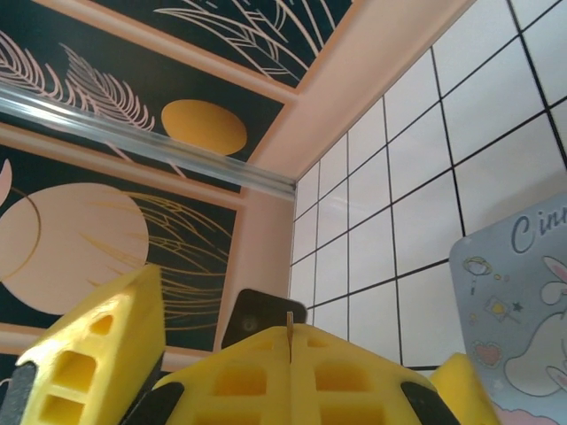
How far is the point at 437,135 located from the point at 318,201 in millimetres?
289

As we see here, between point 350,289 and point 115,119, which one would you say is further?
point 115,119

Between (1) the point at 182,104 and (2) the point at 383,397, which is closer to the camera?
(2) the point at 383,397

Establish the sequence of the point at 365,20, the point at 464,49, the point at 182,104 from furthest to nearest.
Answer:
the point at 182,104, the point at 365,20, the point at 464,49

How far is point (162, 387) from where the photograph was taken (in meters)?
0.063

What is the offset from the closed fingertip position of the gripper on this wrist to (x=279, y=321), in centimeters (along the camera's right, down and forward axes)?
(-0.4, 2.3, 9.8)

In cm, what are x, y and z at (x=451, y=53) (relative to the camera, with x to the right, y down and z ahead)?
(20.7, -20.1, 42.7)

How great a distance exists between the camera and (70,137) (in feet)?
2.313

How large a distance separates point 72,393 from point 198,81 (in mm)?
603

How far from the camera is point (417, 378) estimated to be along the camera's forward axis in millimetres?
64

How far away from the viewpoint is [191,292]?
693mm

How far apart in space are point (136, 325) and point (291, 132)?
649 mm

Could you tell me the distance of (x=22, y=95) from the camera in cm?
67.5

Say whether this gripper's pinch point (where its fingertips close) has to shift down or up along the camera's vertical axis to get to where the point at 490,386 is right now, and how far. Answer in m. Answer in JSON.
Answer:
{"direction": "down", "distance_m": 0.067}

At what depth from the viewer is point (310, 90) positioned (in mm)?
611

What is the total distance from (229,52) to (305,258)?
1.241ft

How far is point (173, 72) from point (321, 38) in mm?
260

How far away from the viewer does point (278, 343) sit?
79 mm

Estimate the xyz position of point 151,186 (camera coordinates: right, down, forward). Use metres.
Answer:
(-0.279, -0.063, 0.742)

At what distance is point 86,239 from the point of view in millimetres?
651

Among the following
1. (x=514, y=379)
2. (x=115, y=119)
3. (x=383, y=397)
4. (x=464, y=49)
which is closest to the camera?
(x=383, y=397)

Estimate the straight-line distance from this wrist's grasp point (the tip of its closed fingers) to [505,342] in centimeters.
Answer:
17.4

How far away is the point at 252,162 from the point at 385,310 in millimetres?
506

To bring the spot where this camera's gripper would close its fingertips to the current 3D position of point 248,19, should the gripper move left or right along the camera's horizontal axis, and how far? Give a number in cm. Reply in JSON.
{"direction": "left", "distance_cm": 5.2}

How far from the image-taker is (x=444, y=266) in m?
0.353

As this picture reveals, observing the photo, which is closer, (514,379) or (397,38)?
(514,379)

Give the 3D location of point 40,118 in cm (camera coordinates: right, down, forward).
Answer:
(-48.2, -19.4, 68.7)
